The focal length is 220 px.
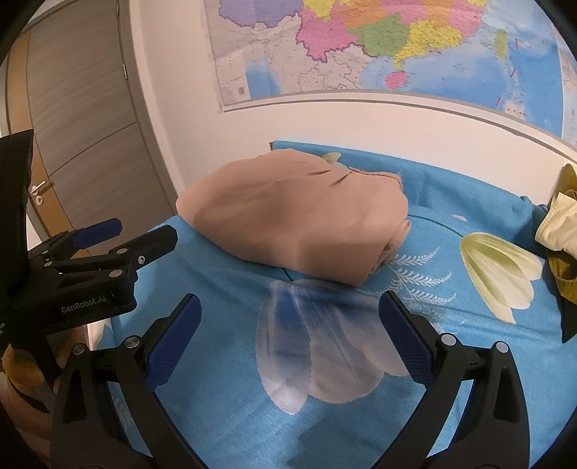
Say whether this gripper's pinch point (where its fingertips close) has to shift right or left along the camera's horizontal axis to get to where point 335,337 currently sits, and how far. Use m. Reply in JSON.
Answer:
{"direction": "right", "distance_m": 0.035}

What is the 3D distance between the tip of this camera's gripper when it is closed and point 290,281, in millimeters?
88

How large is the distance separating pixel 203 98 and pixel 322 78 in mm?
414

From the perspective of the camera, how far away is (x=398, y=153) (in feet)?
0.813

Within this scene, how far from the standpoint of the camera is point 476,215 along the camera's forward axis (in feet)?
0.636

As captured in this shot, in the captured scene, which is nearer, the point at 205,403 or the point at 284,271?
the point at 205,403

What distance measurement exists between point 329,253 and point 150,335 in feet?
0.519

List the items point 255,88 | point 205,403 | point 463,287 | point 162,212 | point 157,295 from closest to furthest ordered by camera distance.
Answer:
1. point 205,403
2. point 463,287
3. point 157,295
4. point 255,88
5. point 162,212

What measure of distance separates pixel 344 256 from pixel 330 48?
276 mm

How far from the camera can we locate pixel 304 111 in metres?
0.321

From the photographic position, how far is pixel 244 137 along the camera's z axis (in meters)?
0.477

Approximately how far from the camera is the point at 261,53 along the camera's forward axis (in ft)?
0.988

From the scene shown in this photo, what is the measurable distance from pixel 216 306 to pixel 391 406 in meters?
0.178

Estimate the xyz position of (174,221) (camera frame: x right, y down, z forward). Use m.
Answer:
(-0.201, -0.023, 0.351)

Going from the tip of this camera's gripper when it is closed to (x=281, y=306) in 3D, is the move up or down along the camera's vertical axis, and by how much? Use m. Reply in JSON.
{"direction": "down", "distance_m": 0.028}

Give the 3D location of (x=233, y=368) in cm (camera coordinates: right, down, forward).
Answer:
(-4.4, 10.4, 14.7)

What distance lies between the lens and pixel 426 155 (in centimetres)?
22.0

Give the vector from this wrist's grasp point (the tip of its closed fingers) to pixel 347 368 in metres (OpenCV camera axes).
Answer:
(0.041, 0.061, 0.008)

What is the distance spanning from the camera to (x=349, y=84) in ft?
0.785

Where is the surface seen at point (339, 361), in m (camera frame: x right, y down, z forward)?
(0.037, 0.094, 0.143)

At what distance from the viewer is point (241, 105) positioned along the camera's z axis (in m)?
0.421

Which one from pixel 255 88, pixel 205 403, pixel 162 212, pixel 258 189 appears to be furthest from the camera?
pixel 162 212

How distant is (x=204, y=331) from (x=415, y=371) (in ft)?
0.571

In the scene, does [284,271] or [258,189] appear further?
[258,189]

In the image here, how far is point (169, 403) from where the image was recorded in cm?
11.7

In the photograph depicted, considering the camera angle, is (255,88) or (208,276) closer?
(208,276)
